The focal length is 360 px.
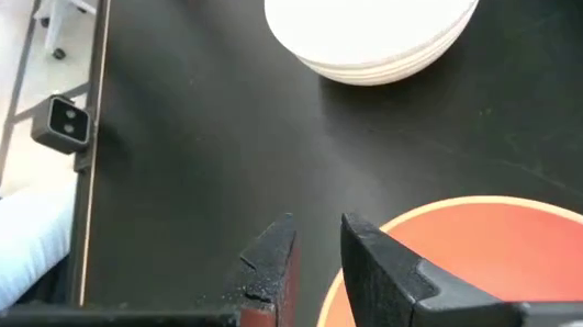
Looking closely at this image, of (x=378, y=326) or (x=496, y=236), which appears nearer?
(x=378, y=326)

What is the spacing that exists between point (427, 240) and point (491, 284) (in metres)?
0.047

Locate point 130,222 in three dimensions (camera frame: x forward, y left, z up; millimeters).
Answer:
(328, 149, -54)

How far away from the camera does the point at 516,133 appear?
0.229 m

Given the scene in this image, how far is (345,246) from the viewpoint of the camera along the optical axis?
9.9 cm

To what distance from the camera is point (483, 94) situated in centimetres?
24.7

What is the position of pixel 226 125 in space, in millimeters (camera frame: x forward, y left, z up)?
(326, 59, 34)

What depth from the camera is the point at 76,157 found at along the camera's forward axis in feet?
1.259

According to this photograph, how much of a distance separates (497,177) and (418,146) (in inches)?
2.09

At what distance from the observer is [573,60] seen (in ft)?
0.764

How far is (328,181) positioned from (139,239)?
0.585 ft

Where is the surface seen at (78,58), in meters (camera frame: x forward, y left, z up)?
(2.058, 1.227, 0.603)

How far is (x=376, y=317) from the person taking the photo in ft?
0.255

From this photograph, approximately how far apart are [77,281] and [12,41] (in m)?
2.926

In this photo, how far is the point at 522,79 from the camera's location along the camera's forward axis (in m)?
0.241

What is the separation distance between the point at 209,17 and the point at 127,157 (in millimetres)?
176

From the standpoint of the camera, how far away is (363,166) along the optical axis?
0.261 metres

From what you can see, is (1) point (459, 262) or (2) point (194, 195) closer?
(1) point (459, 262)

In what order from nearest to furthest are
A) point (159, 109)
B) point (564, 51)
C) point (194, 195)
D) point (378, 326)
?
point (378, 326) → point (564, 51) → point (194, 195) → point (159, 109)

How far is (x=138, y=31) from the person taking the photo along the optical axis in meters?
0.438

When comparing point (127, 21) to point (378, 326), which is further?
point (127, 21)

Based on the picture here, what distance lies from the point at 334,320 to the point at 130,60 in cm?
38.5

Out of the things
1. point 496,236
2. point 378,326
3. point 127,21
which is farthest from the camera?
point 127,21
